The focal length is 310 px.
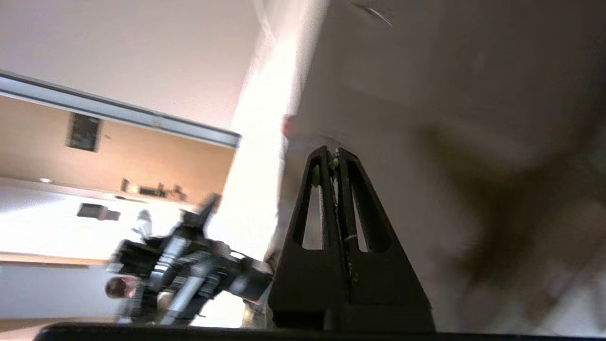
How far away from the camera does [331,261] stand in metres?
0.080

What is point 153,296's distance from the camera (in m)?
0.562

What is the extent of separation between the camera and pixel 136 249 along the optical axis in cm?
54.4

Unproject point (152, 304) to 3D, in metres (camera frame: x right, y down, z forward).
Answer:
(-0.283, 0.246, 0.562)

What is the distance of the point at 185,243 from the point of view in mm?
540

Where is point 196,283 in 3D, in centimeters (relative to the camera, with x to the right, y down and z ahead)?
(-20.1, 20.9, 56.8)

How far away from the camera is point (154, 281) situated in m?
0.555

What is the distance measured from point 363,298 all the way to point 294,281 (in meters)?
0.017

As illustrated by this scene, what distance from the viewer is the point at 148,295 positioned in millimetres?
558

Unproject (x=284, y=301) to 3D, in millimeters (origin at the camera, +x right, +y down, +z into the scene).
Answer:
(-5, 30, 70)

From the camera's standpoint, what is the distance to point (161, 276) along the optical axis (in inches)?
21.82

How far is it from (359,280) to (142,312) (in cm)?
61.6

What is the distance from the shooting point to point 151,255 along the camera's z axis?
1.798 feet

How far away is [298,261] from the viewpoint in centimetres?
8.1

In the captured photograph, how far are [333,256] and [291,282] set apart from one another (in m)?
0.013
